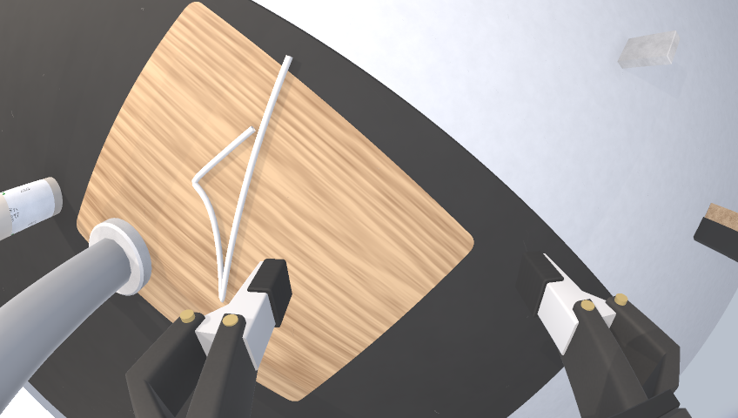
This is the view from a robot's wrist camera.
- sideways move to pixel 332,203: 5.1 cm left
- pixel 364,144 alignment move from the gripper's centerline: 2.2 cm left; 2.0 cm up
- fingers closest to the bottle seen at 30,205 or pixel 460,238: Pixel 460,238
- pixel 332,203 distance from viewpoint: 27.4 cm
